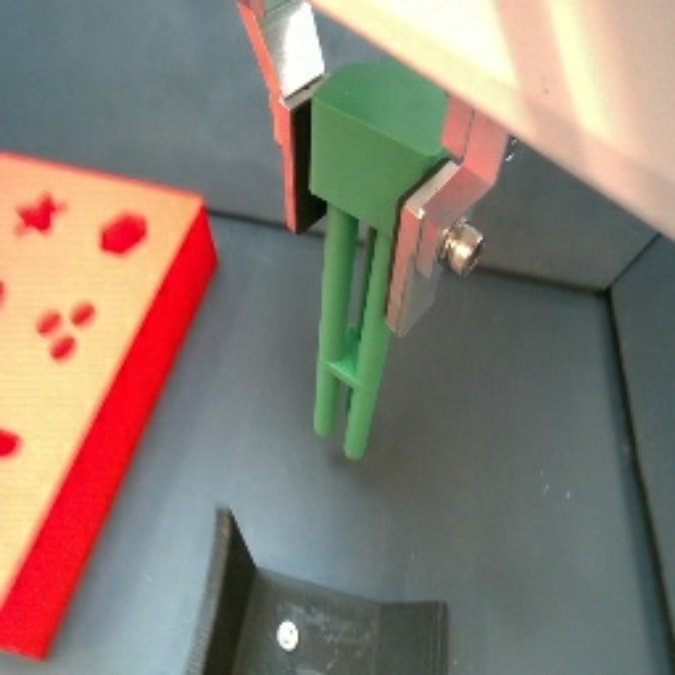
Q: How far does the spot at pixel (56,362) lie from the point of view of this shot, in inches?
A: Looks like 9.5 inches.
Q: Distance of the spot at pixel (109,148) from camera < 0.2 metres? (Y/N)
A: N.
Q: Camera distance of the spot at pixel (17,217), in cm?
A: Estimated at 30.4 centimetres.
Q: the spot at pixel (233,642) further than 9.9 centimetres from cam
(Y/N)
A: Y.
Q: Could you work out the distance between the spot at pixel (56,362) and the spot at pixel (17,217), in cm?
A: Close to 12.2 centimetres.
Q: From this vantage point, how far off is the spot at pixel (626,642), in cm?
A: 21.6 centimetres, roughly.
